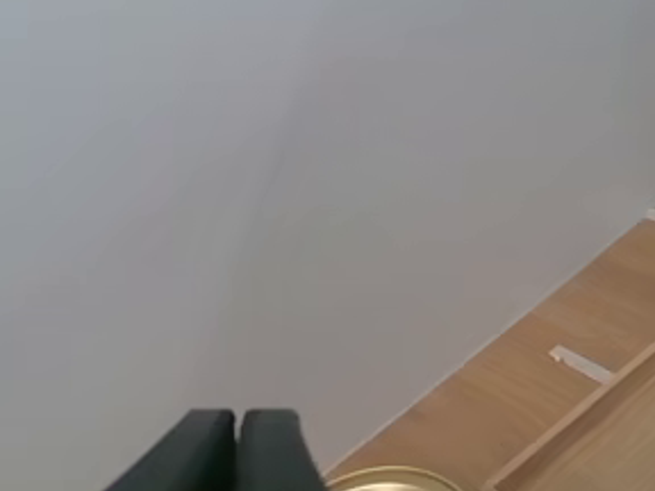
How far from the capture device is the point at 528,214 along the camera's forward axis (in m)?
0.717

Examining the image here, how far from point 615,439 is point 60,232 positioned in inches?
14.93

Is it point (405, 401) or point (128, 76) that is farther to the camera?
point (405, 401)

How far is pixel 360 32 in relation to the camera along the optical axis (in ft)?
2.030

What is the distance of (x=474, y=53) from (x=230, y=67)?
0.190m

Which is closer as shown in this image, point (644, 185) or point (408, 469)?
point (408, 469)

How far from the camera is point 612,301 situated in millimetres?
695

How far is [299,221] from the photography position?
2.087 feet

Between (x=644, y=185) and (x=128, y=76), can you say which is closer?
(x=128, y=76)

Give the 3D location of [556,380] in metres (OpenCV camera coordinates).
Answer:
(0.168, 0.099, 0.652)

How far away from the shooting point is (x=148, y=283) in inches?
23.74

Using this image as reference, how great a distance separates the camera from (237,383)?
64.9 cm

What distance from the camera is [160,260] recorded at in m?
0.603

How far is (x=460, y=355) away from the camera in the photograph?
723 millimetres

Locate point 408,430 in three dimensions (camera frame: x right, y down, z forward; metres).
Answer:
(0.063, 0.144, 0.692)

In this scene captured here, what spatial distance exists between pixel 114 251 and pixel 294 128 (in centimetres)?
14.8

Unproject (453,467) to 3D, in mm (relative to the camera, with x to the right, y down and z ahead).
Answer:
(90, 158, 633)

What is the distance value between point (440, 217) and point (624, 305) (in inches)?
6.21

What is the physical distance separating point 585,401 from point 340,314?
0.189 m

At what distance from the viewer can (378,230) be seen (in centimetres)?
66.4

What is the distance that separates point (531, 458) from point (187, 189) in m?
0.286
